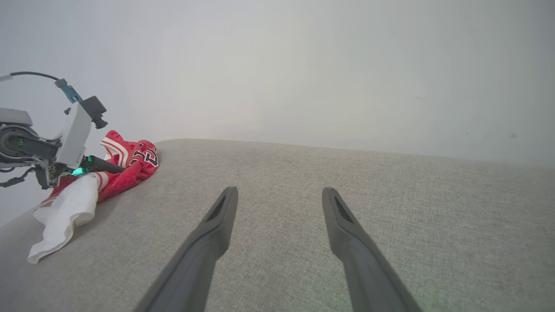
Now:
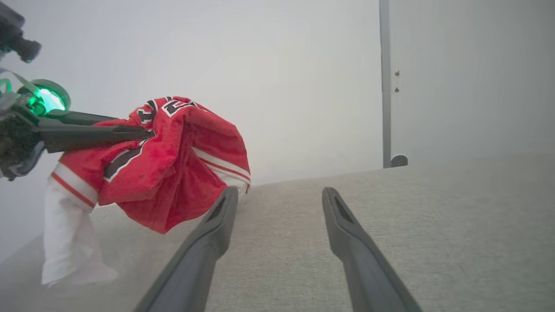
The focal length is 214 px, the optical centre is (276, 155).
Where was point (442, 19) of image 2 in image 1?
out of view
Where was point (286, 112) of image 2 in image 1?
[439, 53]
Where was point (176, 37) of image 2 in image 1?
out of view
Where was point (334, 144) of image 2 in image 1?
[501, 121]
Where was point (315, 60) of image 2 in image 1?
out of view
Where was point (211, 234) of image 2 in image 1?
on the gripper
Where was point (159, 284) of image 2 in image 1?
on the gripper
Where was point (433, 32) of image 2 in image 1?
out of view
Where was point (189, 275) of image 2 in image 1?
on the gripper
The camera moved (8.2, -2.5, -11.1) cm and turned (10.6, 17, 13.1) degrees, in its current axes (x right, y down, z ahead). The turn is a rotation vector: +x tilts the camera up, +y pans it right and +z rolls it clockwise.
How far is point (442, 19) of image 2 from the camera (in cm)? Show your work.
In image 1: out of view, so can't triangulate
Depth ≈ 42.2 cm
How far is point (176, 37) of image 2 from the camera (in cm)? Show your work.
In image 1: out of view, so can't triangulate
Depth ≈ 46.5 cm
